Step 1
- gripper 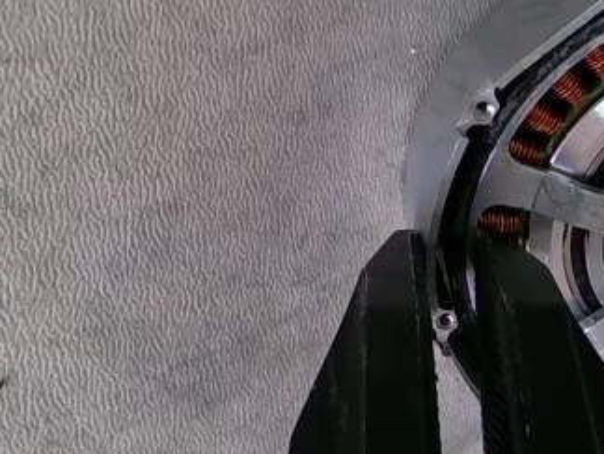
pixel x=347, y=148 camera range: 118 millimeters
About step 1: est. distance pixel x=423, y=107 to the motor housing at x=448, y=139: 24 millimeters
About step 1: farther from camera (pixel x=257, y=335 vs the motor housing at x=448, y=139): pixel x=257, y=335
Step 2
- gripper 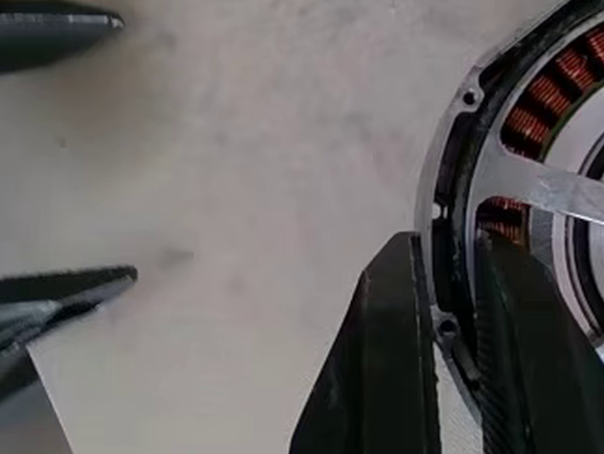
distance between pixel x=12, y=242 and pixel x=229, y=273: 80 millimeters
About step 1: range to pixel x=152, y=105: 108 millimeters
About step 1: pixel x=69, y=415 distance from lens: 121 millimeters
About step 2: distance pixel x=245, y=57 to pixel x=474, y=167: 119 millimeters
